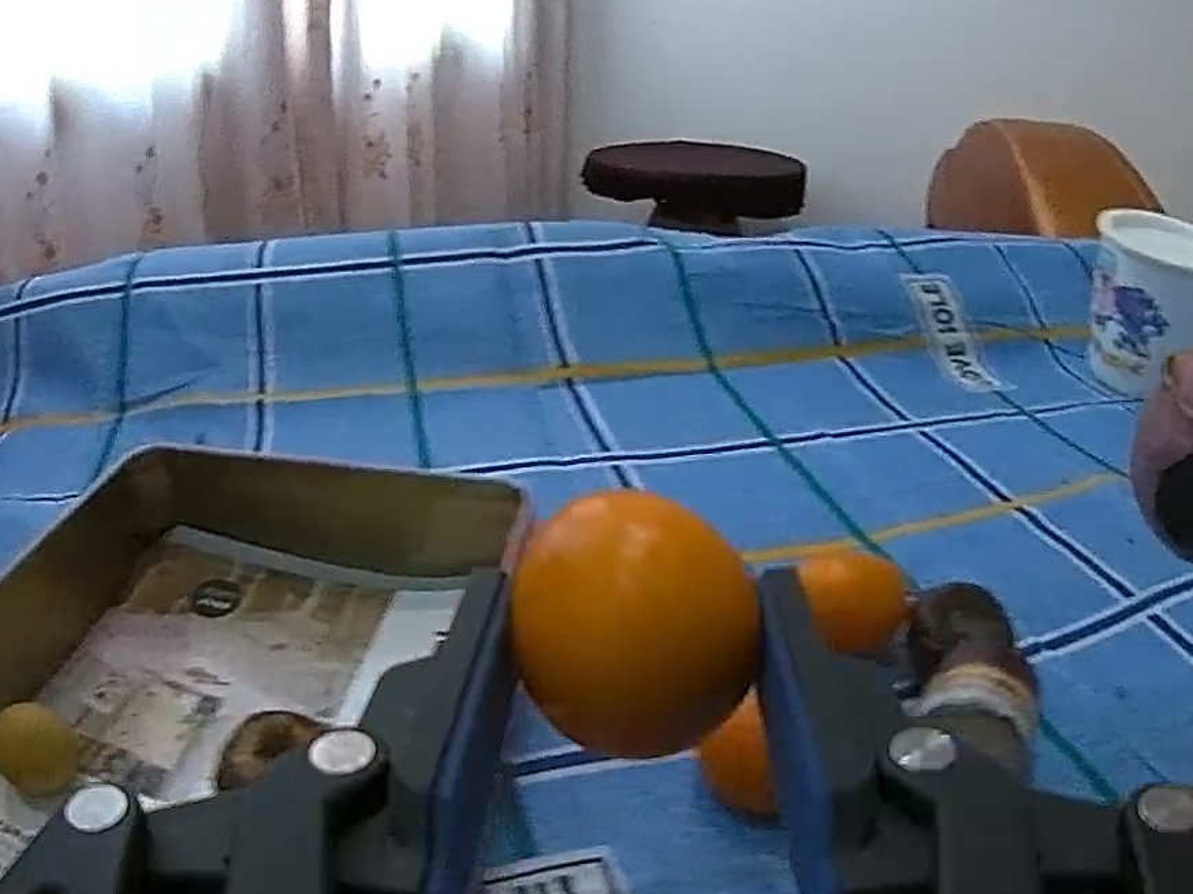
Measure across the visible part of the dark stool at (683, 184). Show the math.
True span ≈ 58.2 cm
Endpoints: (582, 172), (803, 199)
Span in pixels = √((803 − 582)² + (199 − 172)²) = 223 px
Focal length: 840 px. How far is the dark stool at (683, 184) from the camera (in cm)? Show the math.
Depth = focal length × true span ÷ span in pixels = 840 × 58.2 ÷ 223 = 219.2 cm
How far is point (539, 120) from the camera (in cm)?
237.5
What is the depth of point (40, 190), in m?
0.909
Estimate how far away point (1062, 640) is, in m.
0.251
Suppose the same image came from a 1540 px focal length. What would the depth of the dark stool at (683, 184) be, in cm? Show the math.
Depth = focal length × true span ÷ span in pixels = 1540 × 58.2 ÷ 223 = 401.9 cm
